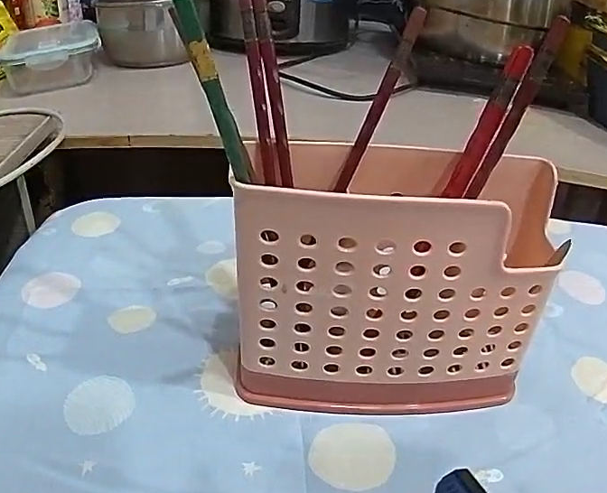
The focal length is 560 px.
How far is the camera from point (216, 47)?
0.88 metres

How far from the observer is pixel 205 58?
209 mm

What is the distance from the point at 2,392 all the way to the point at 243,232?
20.1 centimetres

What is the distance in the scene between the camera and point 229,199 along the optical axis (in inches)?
21.36

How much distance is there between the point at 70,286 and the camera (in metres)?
0.41

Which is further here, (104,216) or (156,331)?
(104,216)

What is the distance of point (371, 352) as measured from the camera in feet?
1.02

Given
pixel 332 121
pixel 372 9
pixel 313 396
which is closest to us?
pixel 313 396

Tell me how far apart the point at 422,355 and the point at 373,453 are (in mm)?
63

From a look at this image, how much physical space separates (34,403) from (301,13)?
69.2cm

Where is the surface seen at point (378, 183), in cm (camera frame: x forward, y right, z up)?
(31.9, 4.4, 3.6)

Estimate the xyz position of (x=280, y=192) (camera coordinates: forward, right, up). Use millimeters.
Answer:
(256, -10, 25)

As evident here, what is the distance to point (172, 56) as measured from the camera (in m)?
0.80

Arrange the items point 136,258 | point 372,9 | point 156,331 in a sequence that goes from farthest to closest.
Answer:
point 372,9
point 136,258
point 156,331

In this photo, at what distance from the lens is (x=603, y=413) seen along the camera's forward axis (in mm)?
336

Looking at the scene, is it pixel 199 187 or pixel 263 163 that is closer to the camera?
pixel 263 163

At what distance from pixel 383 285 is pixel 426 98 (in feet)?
1.70

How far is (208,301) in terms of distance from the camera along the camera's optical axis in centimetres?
41.0

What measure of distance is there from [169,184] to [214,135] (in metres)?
0.10

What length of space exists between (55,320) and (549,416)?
358 mm

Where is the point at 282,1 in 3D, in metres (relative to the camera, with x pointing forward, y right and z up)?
(0.784, -0.019, 0.371)

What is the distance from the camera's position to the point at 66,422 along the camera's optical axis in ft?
1.00

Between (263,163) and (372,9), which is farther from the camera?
(372,9)
